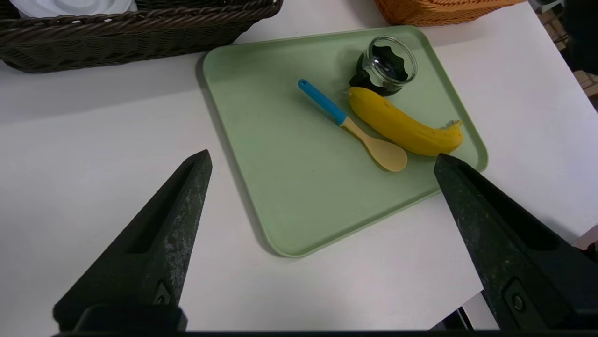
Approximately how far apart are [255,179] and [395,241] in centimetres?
19.2

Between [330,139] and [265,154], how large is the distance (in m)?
0.090

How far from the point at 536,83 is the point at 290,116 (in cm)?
54.0

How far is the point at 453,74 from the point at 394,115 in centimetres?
21.5

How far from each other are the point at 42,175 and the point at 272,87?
0.843 ft

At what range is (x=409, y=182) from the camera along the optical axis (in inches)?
16.17

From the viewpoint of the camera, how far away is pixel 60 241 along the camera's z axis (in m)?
0.266

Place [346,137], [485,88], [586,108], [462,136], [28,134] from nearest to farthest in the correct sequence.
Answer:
1. [28,134]
2. [346,137]
3. [462,136]
4. [485,88]
5. [586,108]

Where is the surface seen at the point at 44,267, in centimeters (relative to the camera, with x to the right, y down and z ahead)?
(-21.9, 8.3, 25.7)

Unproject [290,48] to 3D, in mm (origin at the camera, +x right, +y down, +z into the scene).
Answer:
(-11, -168, 416)

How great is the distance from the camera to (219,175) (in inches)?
13.08

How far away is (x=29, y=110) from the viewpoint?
291 millimetres

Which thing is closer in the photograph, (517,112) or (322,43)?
(322,43)

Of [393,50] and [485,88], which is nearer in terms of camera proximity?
[393,50]

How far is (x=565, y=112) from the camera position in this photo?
0.597 metres

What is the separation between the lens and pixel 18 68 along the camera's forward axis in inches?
11.14

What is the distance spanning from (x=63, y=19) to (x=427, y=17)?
0.472 metres

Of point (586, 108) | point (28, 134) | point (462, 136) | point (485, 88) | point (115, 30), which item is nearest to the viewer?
point (115, 30)

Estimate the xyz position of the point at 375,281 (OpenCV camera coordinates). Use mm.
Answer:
(90, 130, 353)

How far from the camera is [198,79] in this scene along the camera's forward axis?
36.0 centimetres

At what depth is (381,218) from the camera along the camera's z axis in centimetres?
36.9

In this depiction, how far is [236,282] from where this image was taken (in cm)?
30.4
